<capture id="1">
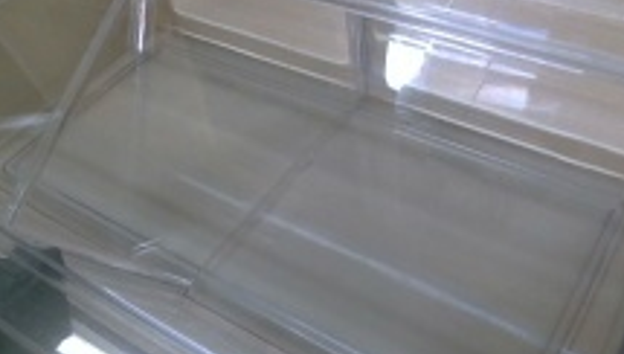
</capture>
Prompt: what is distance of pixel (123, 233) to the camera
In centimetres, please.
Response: About 24.4 cm.

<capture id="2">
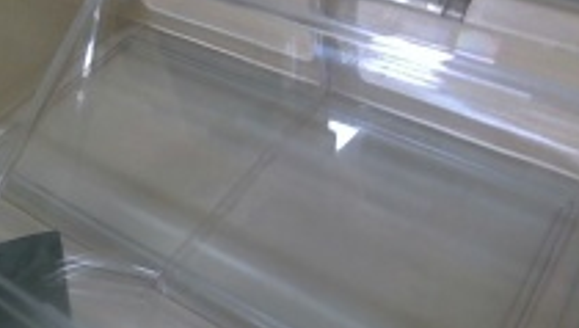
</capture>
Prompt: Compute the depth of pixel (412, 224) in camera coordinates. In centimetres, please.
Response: About 22.5 cm.

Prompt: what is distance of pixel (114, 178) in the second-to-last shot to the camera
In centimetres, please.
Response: About 26.6 cm.

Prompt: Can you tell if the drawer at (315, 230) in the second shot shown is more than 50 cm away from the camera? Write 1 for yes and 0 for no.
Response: 0

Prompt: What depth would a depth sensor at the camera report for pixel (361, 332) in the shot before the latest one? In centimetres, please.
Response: About 20.2 cm.

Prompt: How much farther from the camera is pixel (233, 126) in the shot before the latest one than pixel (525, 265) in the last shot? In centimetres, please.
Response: 7.2 cm.

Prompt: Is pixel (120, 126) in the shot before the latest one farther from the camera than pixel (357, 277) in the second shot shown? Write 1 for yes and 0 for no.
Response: 1

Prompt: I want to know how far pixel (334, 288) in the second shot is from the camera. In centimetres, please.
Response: About 20.9 cm.

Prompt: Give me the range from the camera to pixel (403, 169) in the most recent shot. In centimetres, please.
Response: About 24.4 cm.

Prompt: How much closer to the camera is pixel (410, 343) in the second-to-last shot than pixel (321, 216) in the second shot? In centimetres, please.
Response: 3.5 cm.

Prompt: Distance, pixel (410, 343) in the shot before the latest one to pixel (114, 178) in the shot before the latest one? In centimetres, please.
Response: About 14.3 cm.

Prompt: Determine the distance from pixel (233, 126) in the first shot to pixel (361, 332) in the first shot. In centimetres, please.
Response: About 11.7 cm.

